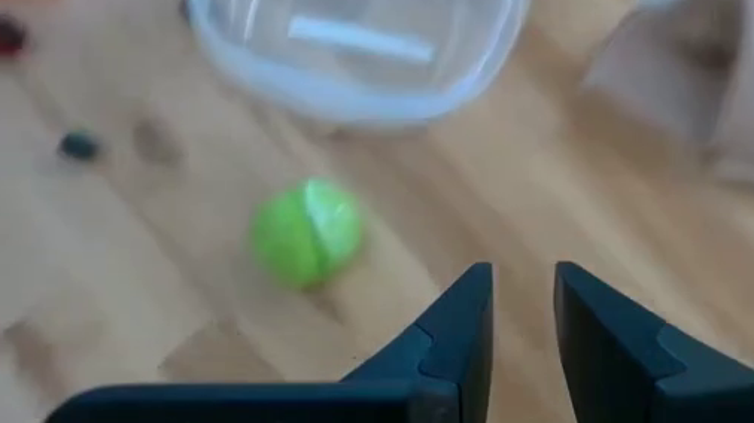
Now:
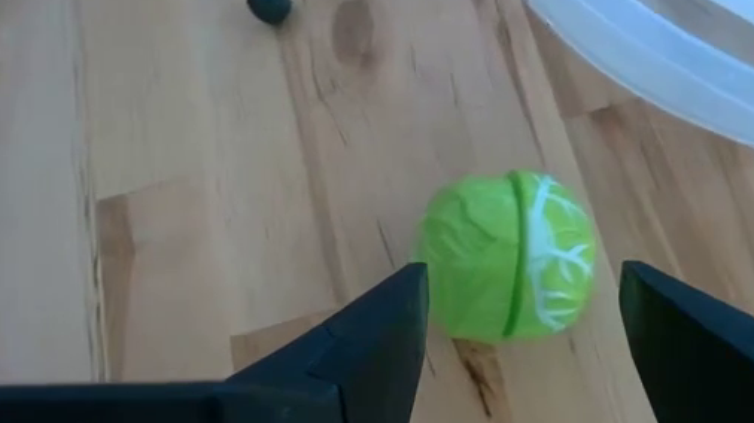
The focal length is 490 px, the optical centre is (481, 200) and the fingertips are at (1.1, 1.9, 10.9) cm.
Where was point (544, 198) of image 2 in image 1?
[312, 191]
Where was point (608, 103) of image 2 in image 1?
[336, 129]
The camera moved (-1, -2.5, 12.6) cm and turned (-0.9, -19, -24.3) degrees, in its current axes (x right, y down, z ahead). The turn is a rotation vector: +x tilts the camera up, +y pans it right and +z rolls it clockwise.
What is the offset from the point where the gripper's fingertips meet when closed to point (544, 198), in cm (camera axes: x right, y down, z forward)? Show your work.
In image 1: (312, 191)
Lens distortion: small
With the camera's turn undone = (312, 191) rotated by (0.9, 19, 24.3) degrees = (495, 152)
Disparity in x = 495 − 544 = -49 px
Pixels from centre = 495 − 481 = 14 px
Depth = (focal length × move right − pixels from centre × move ahead) ÷ disparity = (490 × (-1) − 14 × 12.6) ÷ (-49) = (-490 − 176.4) ÷ (-49) = -666.4 ÷ (-49) = 13.6 cm
Right of the camera = (x − centre x) × depth ÷ focal length = (544 − 481) × 13.6 ÷ 490 = 1.7 cm
Down from the camera = (y − centre y) × depth ÷ focal length = (198 − 200) × 13.6 ÷ 490 = -0.1 cm
Offset = (right, down, depth) − fingertips = (1.7, -0.1, 13.6) − (1.1, 1.9, 10.9) = (0.6, -2.0, 2.7) cm
Would closing now pinch that exact spot? no
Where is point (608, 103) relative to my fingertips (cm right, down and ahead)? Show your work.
In image 1: (336, 129)
Lens distortion: small
With the camera's turn undone = (336, 129) rotated by (0.9, 19, 24.3) degrees = (540, 105)
Disparity in x = 540 − 608 = -68 px
Pixels from centre = 540 − 481 = 59 px
Depth = (focal length × move right − pixels from centre × move ahead) ÷ disparity = (490 × (-1) − 59 × 12.6) ÷ (-68) = (-490 − 743.4) ÷ (-68) = -1233.4 ÷ (-68) = 18.1 cm
Right of the camera = (x − centre x) × depth ÷ focal length = (608 − 481) × 18.1 ÷ 490 = 4.7 cm
Down from the camera = (y − centre y) × depth ÷ focal length = (103 − 200) × 18.1 ÷ 490 = -3.6 cm
Offset = (right, down, depth) − fingertips = (4.7, -3.6, 18.1) − (1.1, 1.9, 10.9) = (3.6, -5.5, 7.2) cm
Would closing now pinch that exact spot? no
